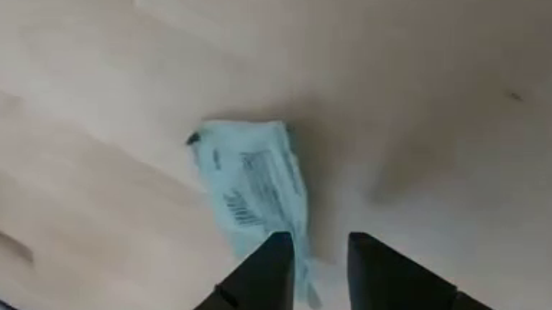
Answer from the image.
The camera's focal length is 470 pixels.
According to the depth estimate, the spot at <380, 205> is 12.4 cm from the camera.
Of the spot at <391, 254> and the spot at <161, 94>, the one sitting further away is the spot at <161, 94>.
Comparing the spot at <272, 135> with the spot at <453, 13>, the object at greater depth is the spot at <272, 135>.
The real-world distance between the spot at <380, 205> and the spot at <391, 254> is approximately 3.5 cm.
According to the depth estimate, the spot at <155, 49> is 12.4 cm from the camera.
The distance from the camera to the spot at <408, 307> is 6.9 cm.
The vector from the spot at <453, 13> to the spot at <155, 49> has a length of 7.4 cm.
